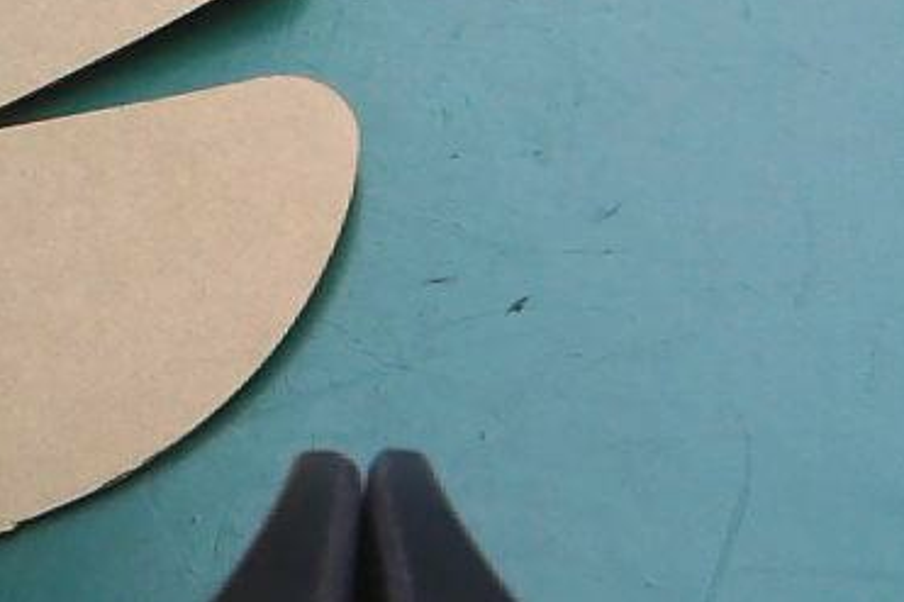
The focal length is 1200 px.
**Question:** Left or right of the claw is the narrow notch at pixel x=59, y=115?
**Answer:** left

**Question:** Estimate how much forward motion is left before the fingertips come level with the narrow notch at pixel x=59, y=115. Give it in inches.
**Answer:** 7.3

